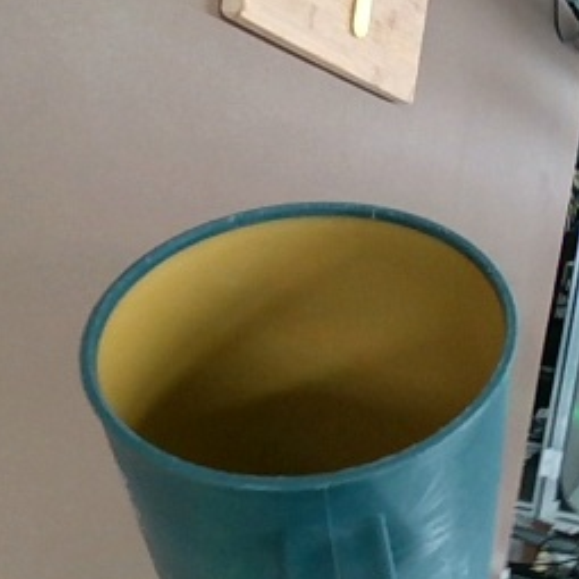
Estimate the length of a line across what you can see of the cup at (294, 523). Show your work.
Actual size ≈ 6.9 cm
Edge pixels: (134, 507), (491, 543)
Size in the image = sqrt((491 - 134)^2 + (543 - 507)^2) = 359 px
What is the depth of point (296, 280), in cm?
20.4
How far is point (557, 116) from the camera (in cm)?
158.0
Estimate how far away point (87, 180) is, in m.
0.49
